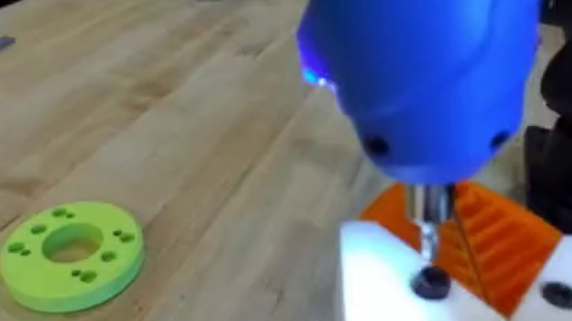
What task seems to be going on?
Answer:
A powered screwdriver-like tool seems to be driving a dark screw into a white and orange part.
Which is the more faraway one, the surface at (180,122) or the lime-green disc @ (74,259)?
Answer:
surface at (180,122)
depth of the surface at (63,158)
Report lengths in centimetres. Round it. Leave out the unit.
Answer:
46
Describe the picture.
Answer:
A blue tool with a metal bit points down at a dark fastener on a white and orange piece, while a lime-green disc with holes lies on a wooden surface to the left.
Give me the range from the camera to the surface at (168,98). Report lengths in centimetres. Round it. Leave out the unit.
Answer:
55
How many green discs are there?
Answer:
There is one green disc.
